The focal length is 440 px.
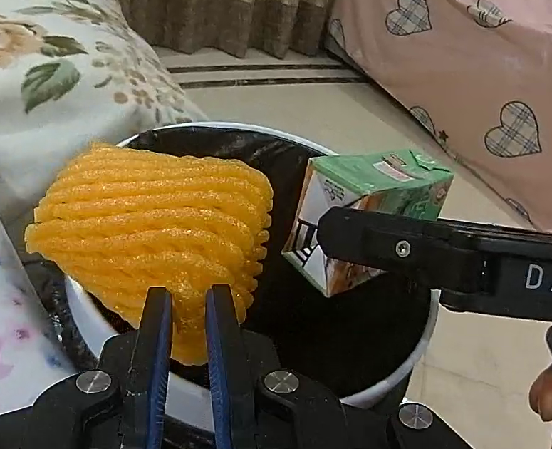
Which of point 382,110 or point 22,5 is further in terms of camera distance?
point 382,110

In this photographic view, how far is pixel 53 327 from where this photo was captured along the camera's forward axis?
19.7 cm

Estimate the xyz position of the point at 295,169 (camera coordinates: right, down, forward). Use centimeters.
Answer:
(1.4, -3.8, 30.7)

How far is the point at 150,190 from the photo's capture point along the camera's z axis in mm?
143

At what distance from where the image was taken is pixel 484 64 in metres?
1.285

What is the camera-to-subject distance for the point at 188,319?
0.123 metres

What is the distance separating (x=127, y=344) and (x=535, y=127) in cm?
146.6

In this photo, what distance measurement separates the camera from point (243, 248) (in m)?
0.136

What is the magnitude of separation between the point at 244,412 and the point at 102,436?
0.025 metres

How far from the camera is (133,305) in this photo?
0.128 m

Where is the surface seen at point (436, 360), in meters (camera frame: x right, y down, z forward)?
(0.346, 0.284, 0.849)

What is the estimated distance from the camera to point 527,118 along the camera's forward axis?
1.228 metres

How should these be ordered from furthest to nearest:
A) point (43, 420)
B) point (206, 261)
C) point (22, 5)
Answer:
point (22, 5) → point (206, 261) → point (43, 420)

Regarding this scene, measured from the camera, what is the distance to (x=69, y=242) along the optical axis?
0.464 feet

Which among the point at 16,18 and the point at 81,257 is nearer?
the point at 81,257

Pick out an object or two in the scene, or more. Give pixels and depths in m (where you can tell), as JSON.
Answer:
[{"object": "orange foam fruit net", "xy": [152, 232]}, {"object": "white bin", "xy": [382, 387], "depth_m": 0.174}, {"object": "carton", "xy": [376, 182], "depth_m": 0.171}]

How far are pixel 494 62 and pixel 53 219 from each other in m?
1.468

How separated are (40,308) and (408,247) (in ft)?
0.592
